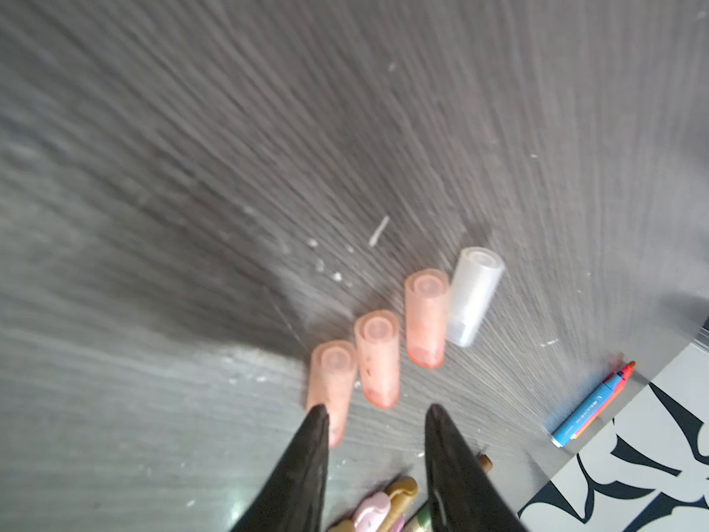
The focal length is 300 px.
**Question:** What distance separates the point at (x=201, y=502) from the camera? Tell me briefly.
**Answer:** Somewhere near 12.1 centimetres.

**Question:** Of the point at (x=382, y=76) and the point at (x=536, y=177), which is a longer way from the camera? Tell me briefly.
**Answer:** Looks like the point at (x=536, y=177).

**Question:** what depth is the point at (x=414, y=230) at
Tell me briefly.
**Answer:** About 9.6 centimetres.

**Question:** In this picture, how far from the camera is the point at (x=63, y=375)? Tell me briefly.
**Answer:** Estimated at 7.3 centimetres.

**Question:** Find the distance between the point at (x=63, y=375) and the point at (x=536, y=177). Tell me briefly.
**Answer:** 15.2 centimetres

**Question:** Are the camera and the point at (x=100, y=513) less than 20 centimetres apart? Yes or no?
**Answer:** yes

